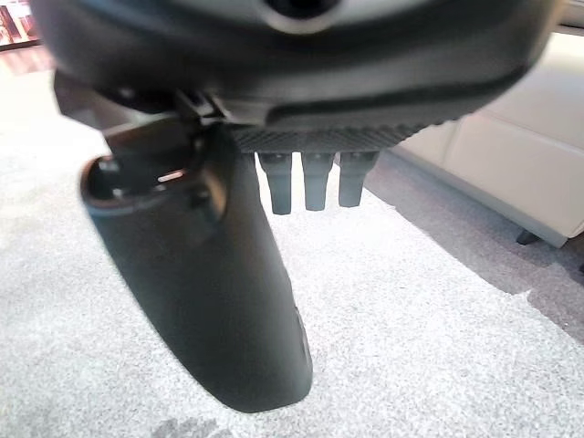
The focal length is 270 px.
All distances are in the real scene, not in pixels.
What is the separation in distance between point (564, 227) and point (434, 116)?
57.8 centimetres

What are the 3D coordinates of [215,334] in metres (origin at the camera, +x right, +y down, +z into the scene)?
(-0.019, 0.026, 0.069)

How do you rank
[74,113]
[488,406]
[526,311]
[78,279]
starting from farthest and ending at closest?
[78,279], [526,311], [488,406], [74,113]

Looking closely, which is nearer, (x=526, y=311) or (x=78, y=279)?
(x=526, y=311)

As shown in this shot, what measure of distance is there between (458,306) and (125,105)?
1.712ft

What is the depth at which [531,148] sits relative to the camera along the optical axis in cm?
44.8

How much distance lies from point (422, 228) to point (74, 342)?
2.260ft

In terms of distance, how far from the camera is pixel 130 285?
0.202 ft

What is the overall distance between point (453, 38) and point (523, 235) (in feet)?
2.200

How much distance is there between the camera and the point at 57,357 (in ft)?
1.440

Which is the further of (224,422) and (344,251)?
(344,251)

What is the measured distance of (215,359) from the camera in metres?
0.072

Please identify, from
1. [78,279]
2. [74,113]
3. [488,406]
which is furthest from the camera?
[78,279]

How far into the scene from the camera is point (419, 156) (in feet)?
2.178

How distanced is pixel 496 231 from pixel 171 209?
69.3 cm

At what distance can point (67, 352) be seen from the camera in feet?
1.457

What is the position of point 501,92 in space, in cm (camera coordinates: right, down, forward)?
(3.7, -2.4, 4.9)

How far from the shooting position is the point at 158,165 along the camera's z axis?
57 millimetres

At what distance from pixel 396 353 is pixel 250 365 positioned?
0.391 m

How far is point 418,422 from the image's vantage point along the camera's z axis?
1.096 ft

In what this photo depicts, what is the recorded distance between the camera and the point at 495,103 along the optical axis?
1.544 ft

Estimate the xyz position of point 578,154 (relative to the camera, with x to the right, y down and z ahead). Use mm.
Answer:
(415, -107, 395)
